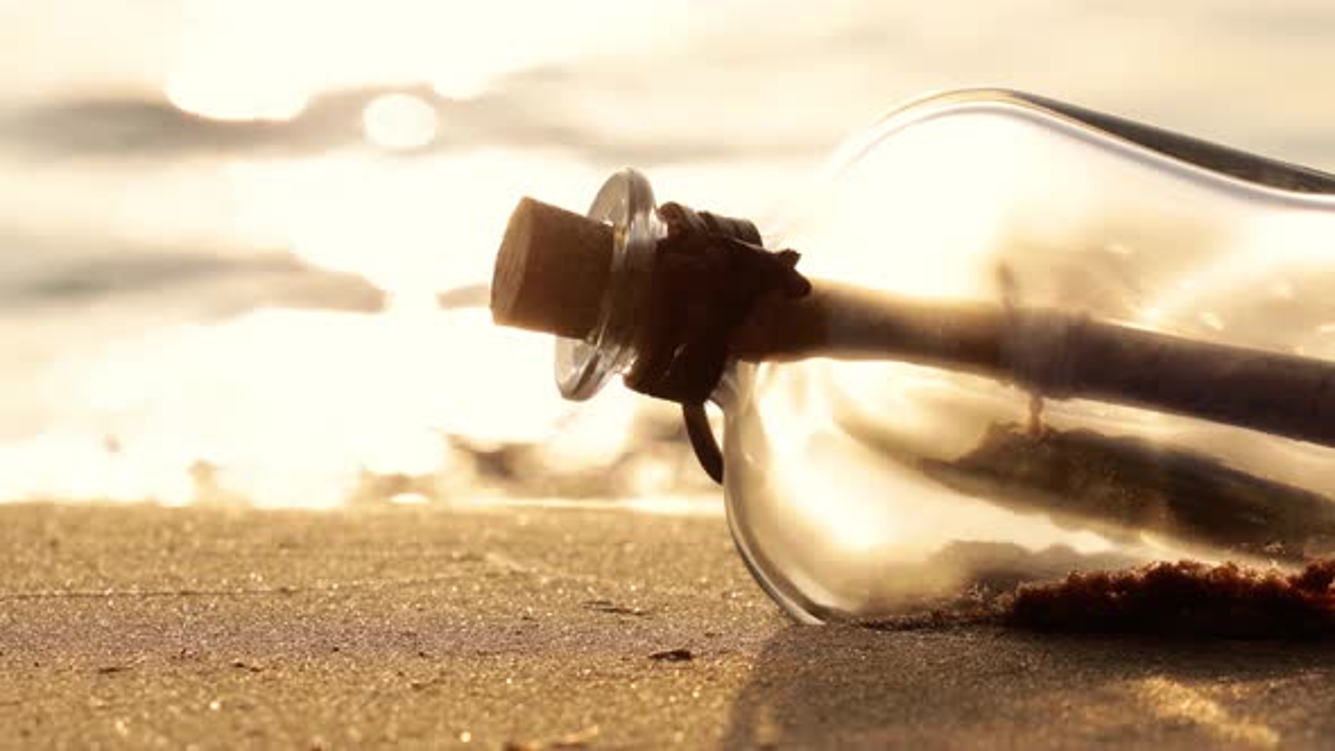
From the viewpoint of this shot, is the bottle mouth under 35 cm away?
no

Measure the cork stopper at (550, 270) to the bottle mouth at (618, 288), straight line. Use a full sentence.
The distance separating the cork stopper at (550, 270) and the bottle mouth at (618, 288) is roughly 1.1 cm.

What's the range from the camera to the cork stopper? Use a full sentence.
From where the picture was taken, the cork stopper is about 43.5 cm away.

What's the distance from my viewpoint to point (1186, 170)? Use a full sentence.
The depth of point (1186, 170) is 46.0 cm.

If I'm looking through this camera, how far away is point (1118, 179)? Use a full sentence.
Measured from the camera, point (1118, 179) is 45.4 cm away.

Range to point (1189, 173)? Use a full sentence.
The distance between the lens and point (1189, 173) is 46.0 cm.

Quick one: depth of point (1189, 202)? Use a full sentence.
From the viewpoint of this photo, point (1189, 202) is 45.5 cm away.

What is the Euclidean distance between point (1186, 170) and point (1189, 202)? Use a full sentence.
The direct distance between point (1186, 170) and point (1189, 202) works out to 0.7 cm.

